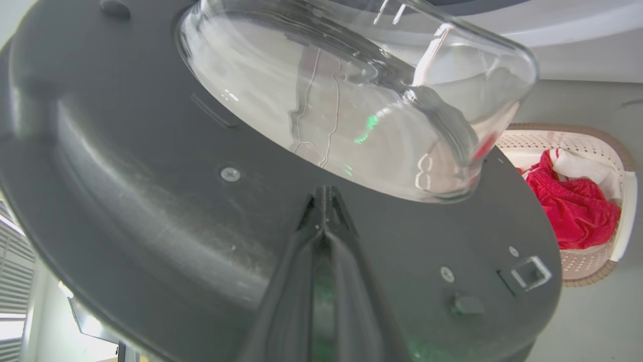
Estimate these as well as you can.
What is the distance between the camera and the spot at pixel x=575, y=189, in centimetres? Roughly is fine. 42
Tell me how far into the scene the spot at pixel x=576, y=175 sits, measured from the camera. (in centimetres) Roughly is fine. 42
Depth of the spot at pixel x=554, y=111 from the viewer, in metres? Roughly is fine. 0.47
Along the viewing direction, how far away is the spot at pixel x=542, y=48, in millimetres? 302
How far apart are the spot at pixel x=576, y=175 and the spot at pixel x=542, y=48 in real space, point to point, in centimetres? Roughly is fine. 26
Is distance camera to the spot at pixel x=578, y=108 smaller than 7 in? no
